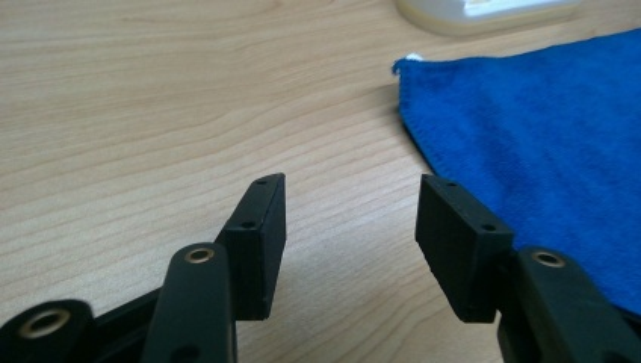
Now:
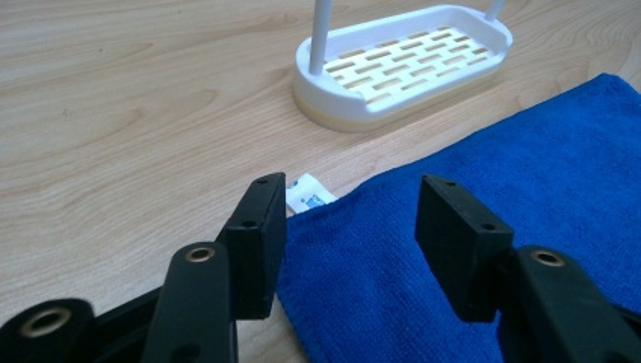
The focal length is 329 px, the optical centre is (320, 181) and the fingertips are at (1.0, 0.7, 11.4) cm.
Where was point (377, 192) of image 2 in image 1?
[472, 68]
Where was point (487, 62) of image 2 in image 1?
out of view
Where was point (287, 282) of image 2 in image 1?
[406, 106]
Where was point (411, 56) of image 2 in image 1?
out of view
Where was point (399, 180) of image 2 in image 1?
[489, 65]
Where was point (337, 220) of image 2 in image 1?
[442, 77]
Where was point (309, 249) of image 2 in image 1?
[421, 92]
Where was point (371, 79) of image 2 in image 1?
out of view
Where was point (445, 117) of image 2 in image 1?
[527, 36]
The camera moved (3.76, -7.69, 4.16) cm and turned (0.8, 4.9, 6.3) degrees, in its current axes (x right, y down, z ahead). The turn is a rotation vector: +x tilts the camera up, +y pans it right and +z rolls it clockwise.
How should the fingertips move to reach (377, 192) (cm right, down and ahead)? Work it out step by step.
Same point in image 1: (472, 68)
Lens distortion: small
Corrected for the turn = (472, 68) rotated by (-0.8, -4.9, -6.3) degrees = (426, 63)
Shift in y = 63 - 192 = -129 px
Pixels from centre = 63 - 181 = -118 px
Depth = (focal length × move down - pixels from centre × move ahead) / shift = (329 × (-7.69) - (-118) × 4.16) / (-129) = (-2530.01 - (-490.88)) / (-129) = -2039.13 / (-129) = 15.8 cm
Right of the camera = (x - centre x) × depth / focal length = (377 - 320) × 15.8 / 329 = 2.7 cm
Down from the camera = (y - centre y) × depth / focal length = (192 - 181) × 15.8 / 329 = 0.5 cm
Offset = (right, down, depth) - fingertips = (2.7, 0.5, 15.8) - (1.0, 0.7, 11.4) = (1.7, -0.2, 4.4) cm
Between the fingers? no
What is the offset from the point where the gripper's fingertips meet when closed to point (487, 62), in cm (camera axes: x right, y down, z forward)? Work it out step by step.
Same point in image 1: out of view, so can't triangulate
Depth by eye ≈ 22.4 cm
Right of the camera = (x - centre x) × depth / focal length = (487 - 320) × 22.4 / 329 = 11.4 cm
Down from the camera = (y - centre y) × depth / focal length = (62 - 181) × 22.4 / 329 = -8.1 cm
Offset = (right, down, depth) - fingertips = (11.4, -8.1, 22.4) - (1.0, 0.7, 11.4) = (10.4, -8.8, 11.0) cm
Between the fingers? no
